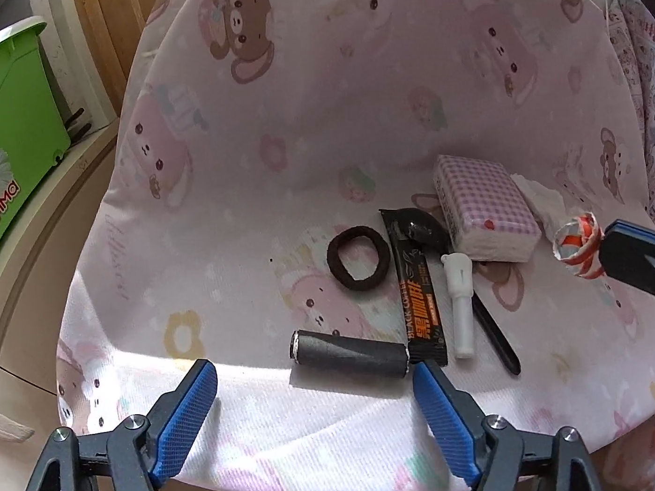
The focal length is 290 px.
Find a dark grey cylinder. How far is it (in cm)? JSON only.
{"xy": [326, 352], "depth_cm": 11.9}
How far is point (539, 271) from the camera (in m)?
0.14
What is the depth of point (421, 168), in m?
0.19
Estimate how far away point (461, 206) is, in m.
0.14
